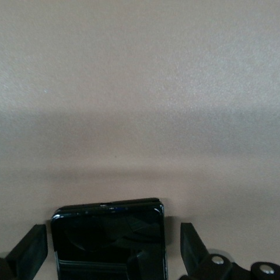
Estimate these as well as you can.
| the slab near [110, 245] distance (gripper tips) (cm) | 2.1 |
